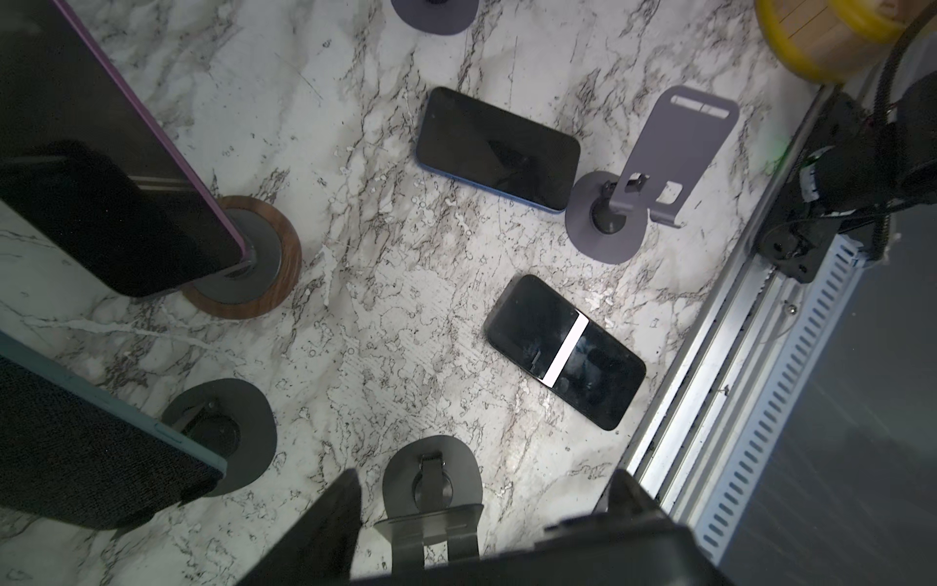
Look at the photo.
- the blue-edged phone at (479, 145) width (real): 0.070 m
- estimated depth of the grey phone stand at (691, 123): 0.217 m
- the blue-edged phone at (479, 145) longest visible dimension: 0.145 m
- the blue-edged phone at (479, 145) distance to camera: 0.292 m
